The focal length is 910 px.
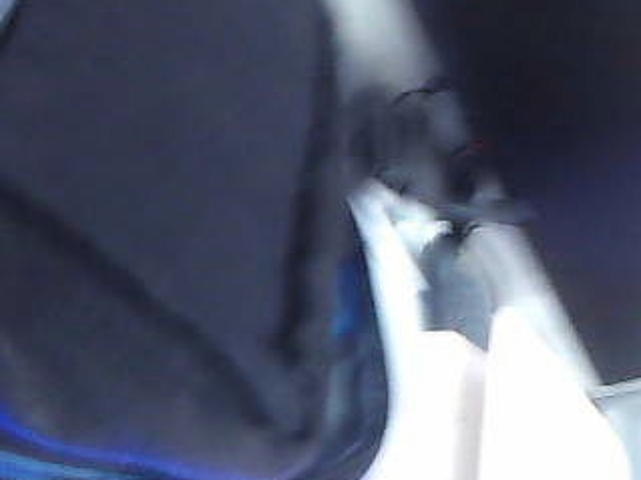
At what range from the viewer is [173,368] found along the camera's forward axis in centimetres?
22.3

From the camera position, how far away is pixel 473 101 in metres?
0.638

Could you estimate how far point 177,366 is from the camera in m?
0.224

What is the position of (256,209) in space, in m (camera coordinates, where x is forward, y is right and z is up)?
(0.295, -0.021, 0.010)

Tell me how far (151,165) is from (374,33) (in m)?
0.498

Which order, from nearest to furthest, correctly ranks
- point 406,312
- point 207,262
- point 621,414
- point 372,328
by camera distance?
point 207,262
point 372,328
point 406,312
point 621,414

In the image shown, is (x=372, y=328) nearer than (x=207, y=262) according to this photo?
No

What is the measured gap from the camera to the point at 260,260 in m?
0.288

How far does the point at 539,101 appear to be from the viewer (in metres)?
0.632

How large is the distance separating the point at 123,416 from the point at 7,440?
0.090 feet

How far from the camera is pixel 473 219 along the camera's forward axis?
80.5cm

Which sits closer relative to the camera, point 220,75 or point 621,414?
point 220,75

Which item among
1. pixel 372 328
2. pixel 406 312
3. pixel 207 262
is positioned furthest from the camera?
pixel 406 312

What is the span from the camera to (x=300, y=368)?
28.0 cm

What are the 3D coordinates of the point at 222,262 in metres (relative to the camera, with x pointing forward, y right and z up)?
(0.265, -0.028, -0.006)

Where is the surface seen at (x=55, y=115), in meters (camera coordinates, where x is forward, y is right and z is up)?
(0.211, -0.060, 0.028)

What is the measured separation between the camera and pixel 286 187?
318 mm

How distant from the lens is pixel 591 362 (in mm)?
854

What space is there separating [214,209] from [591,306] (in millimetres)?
594

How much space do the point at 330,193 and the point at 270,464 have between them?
130 millimetres

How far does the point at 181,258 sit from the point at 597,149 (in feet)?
1.592

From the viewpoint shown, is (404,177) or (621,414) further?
(621,414)

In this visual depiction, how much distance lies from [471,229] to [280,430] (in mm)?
600
